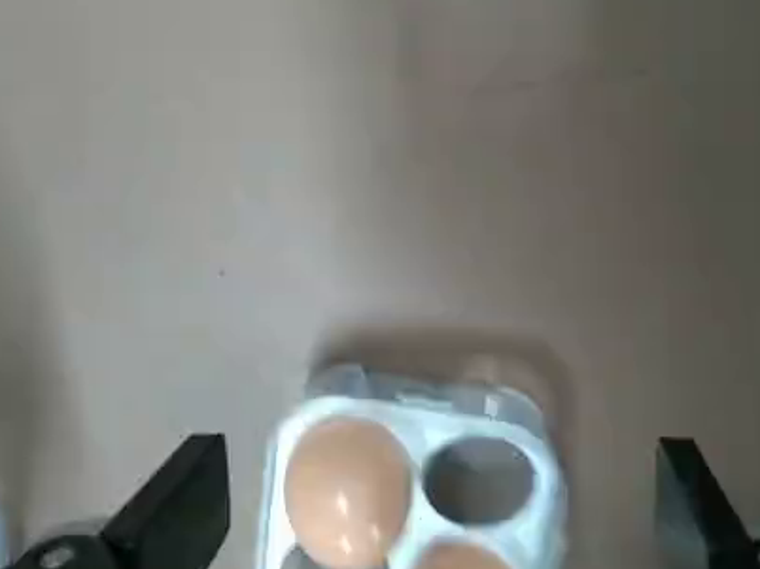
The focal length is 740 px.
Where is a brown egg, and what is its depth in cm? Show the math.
Location: (350, 471)
Edge pixels: (286, 496), (409, 496)
Size in pixels = 409 - 286 = 123 px
Actual size ≈ 3.9 cm
Distance = focal length × actual size / size in pixels = 740 × 3.9 / 123 = 23.5 cm
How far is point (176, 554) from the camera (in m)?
0.12
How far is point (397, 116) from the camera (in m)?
0.26
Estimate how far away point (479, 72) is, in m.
0.26
